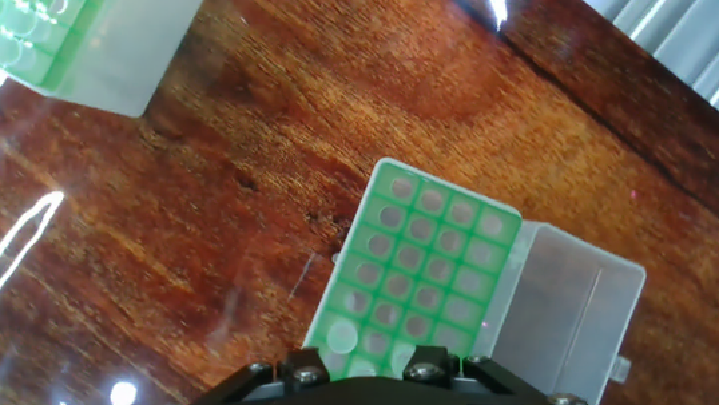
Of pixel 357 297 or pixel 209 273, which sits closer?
pixel 357 297

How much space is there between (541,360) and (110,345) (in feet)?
1.068

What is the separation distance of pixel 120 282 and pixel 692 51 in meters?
0.473

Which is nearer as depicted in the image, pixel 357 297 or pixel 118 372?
pixel 357 297

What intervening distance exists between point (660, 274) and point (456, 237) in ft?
0.743

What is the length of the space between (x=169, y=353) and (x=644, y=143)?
397 mm

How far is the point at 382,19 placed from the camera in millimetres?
460

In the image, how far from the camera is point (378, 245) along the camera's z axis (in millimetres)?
329

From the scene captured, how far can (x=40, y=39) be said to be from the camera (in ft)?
1.054

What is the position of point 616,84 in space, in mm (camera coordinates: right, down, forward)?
(198, -91, 459)

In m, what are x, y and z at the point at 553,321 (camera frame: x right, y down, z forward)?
(0.147, 0.090, 0.456)

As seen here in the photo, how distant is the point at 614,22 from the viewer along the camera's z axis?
460mm

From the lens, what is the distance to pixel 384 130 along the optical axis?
0.461 metres

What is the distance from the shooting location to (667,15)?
46.1cm

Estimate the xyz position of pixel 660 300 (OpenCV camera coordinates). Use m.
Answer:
(0.232, 0.075, 0.462)

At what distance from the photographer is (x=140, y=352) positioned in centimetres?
46.5

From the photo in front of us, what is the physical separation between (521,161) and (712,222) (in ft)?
0.508

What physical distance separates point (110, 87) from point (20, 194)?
139mm

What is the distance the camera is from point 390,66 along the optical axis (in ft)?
1.511

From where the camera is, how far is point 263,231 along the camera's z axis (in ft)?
1.519
